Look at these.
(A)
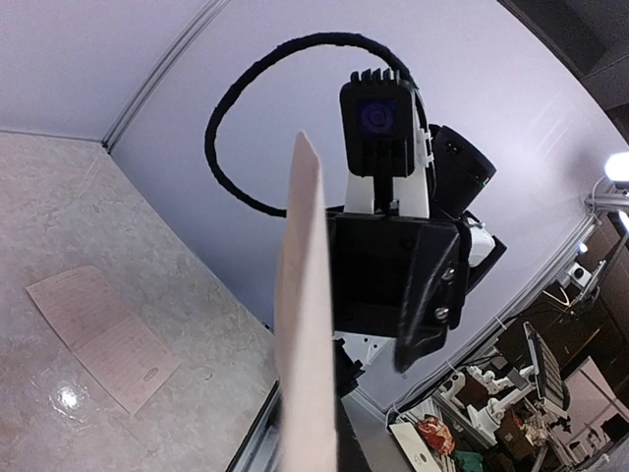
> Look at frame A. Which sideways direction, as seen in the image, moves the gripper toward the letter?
Left.
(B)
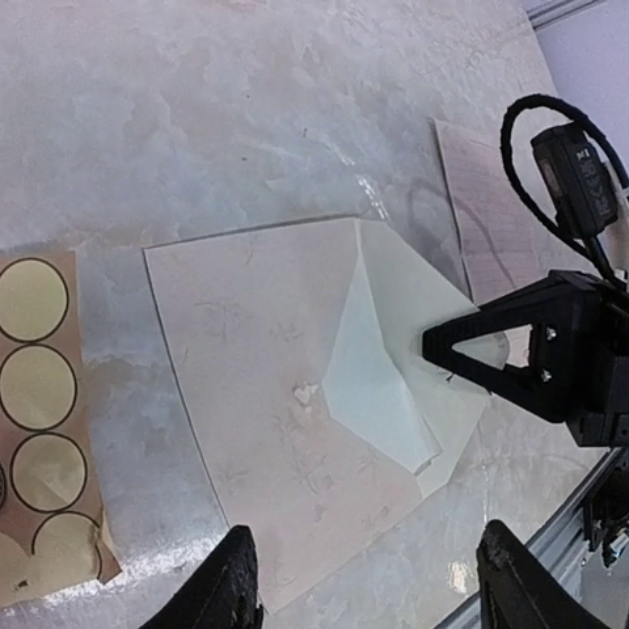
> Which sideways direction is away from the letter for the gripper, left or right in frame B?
Left.
